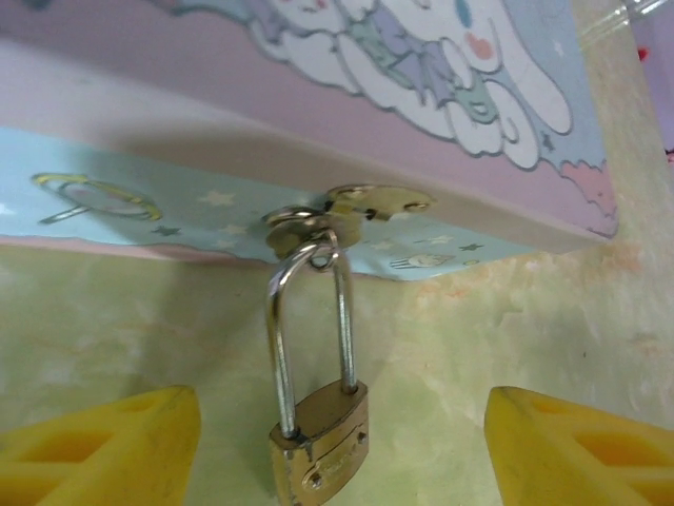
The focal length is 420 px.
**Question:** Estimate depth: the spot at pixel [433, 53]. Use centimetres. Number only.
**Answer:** 7.7

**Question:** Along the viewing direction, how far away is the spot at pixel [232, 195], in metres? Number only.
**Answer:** 0.068

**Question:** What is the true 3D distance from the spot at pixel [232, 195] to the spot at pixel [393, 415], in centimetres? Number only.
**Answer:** 10.9

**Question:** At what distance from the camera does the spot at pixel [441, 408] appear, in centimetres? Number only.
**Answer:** 16.2

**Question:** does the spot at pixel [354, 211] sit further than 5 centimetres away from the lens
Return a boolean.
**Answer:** true

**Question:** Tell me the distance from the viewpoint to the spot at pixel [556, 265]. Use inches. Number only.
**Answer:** 10.0

